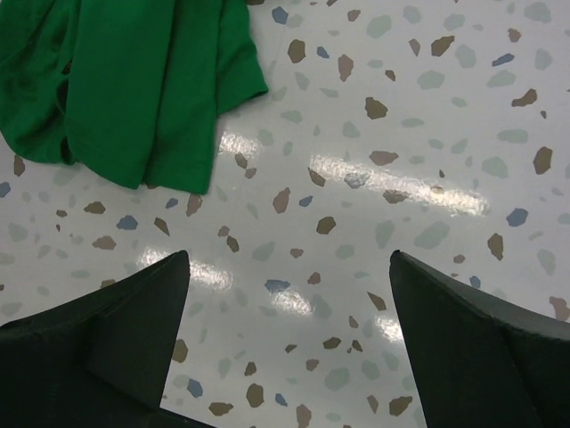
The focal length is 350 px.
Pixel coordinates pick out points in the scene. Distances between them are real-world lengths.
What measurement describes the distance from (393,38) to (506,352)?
261 millimetres

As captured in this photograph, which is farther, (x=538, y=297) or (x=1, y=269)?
(x=1, y=269)

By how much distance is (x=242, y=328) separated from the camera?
0.277 m

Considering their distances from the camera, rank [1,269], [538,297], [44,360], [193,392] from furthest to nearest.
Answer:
[1,269]
[193,392]
[538,297]
[44,360]

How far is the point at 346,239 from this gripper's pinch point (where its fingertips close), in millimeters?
127

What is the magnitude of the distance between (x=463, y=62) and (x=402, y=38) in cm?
5.0

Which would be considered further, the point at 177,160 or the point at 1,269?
the point at 1,269

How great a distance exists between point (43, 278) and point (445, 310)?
12.86 inches

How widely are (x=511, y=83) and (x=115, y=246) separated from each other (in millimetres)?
336

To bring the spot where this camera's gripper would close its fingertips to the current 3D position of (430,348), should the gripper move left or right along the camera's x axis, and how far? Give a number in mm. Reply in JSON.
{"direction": "right", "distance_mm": 43}

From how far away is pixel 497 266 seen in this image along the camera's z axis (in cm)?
25.6

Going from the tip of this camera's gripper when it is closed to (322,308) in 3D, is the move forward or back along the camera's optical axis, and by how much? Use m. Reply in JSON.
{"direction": "forward", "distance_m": 0.120}

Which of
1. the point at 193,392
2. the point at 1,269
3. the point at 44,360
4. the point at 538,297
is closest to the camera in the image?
the point at 44,360

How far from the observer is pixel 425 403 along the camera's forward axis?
110 millimetres

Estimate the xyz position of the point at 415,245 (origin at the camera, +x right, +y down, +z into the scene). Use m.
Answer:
(0.093, 0.020, 0.263)

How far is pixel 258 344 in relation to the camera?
275 mm

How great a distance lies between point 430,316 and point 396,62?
8.77 inches

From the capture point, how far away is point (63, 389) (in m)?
0.067

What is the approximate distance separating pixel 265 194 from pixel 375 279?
10.7 cm

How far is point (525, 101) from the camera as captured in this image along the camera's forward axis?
256 millimetres

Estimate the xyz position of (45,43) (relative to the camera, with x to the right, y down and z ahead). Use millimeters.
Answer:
(-210, -150, 295)

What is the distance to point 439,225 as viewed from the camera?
261 millimetres

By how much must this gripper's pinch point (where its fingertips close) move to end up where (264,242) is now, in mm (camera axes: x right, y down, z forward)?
(-21, 1, 127)

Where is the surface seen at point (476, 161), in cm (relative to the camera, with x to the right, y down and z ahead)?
(13.7, -4.3, 25.9)

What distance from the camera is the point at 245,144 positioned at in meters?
0.279

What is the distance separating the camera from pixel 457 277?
0.850 feet

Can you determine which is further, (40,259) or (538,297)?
(40,259)
